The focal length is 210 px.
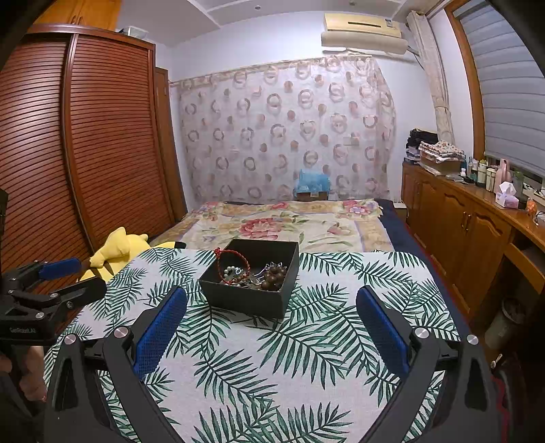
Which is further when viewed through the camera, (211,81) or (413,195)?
(211,81)

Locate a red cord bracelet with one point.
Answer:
(235, 254)

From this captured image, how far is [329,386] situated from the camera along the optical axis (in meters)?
0.18

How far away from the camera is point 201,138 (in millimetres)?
2082

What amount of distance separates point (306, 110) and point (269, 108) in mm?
371

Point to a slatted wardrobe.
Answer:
(85,153)

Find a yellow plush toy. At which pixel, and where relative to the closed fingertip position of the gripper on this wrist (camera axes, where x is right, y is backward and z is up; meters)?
(119, 247), offset (-0.582, -0.520, -0.031)

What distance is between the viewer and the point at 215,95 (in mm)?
1860

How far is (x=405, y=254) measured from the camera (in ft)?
1.22

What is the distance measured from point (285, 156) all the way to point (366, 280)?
190.6 centimetres

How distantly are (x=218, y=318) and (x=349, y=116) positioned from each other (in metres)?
2.08

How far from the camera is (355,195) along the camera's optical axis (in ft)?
6.68

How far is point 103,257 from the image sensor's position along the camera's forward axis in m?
0.60

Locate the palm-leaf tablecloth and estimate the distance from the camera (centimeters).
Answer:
(307, 341), 24.5 centimeters

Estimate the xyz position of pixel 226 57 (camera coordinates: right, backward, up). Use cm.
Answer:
(-49.4, -166.8, 187.8)

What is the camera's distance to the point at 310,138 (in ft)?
6.33

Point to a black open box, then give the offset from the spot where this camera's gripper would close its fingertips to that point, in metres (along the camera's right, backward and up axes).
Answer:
(247, 300), offset (-0.035, -0.153, -0.062)

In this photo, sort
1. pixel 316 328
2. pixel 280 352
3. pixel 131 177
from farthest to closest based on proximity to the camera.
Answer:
pixel 131 177 → pixel 316 328 → pixel 280 352

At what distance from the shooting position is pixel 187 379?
199mm

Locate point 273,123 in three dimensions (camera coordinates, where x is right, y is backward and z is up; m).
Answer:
(0.022, -1.916, 1.069)

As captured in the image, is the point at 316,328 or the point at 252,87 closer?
the point at 316,328

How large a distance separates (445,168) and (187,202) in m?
2.73
